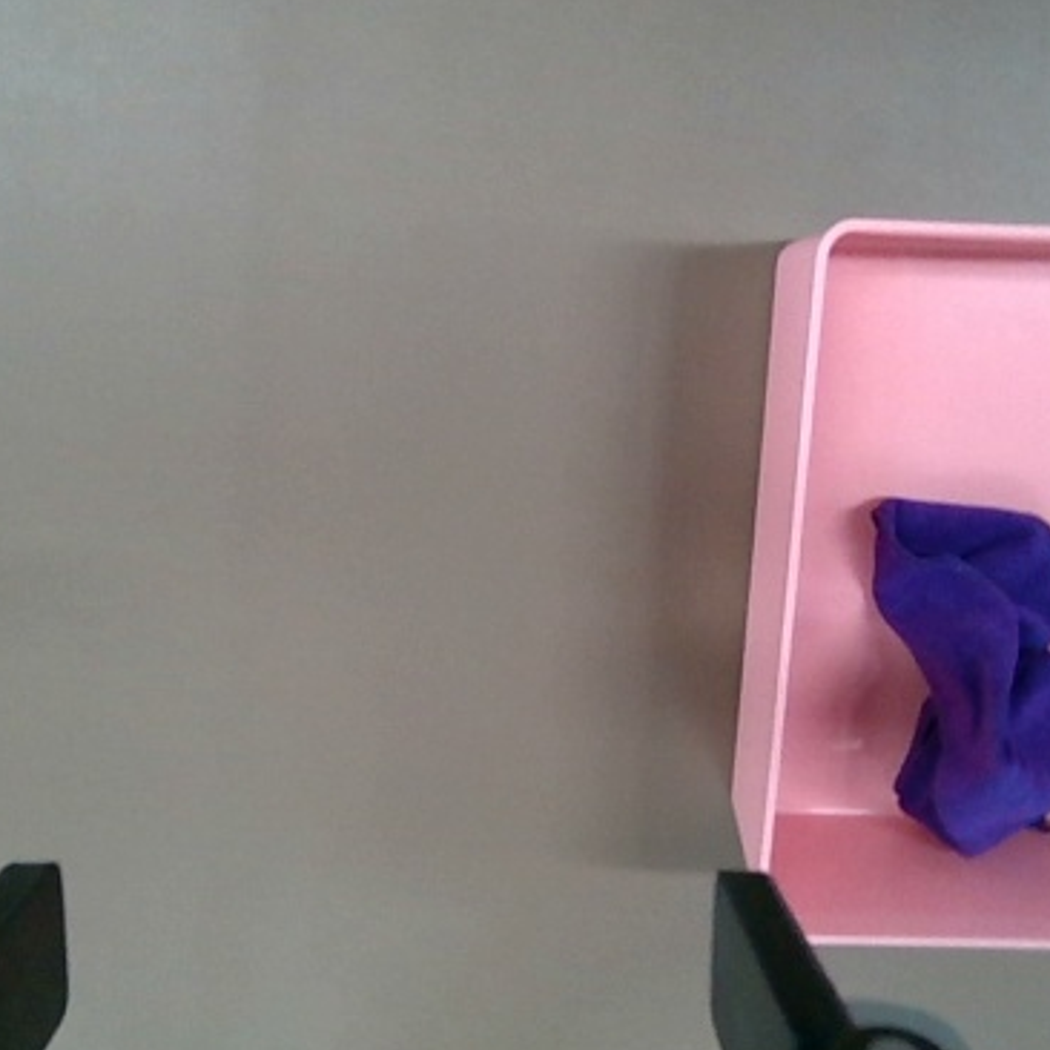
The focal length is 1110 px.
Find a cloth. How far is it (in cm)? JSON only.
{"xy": [1014, 753], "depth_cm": 52.6}
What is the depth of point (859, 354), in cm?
53.9
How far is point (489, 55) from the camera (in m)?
0.51
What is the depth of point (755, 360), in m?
0.54
